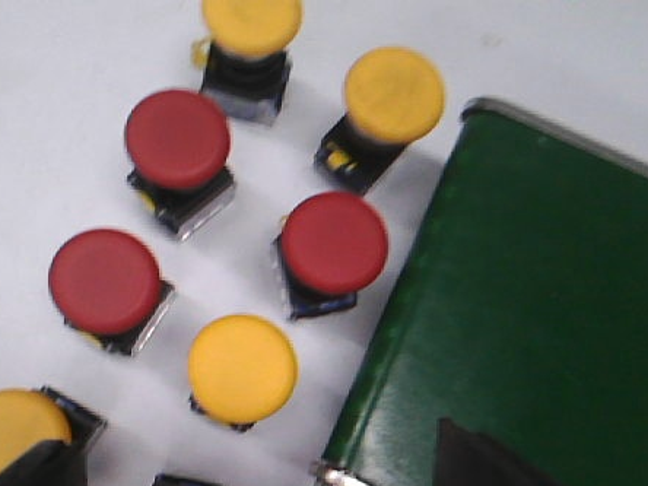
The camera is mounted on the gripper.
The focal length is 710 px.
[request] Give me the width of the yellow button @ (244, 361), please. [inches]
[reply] around 1.5 in
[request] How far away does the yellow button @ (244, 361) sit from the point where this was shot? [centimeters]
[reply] around 24.6 cm
